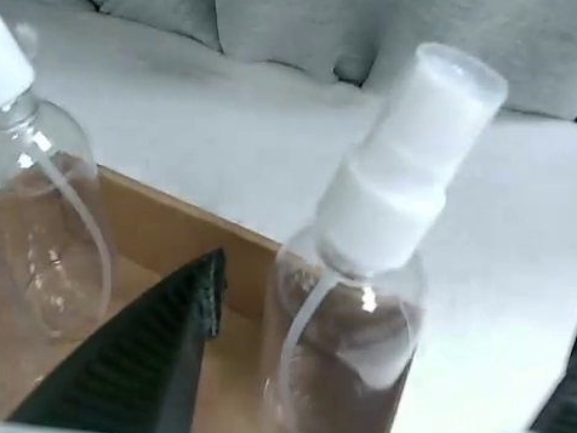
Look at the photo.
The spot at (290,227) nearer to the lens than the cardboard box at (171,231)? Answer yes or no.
No.
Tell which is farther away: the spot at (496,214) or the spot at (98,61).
The spot at (98,61).
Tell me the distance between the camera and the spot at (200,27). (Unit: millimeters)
312 mm.
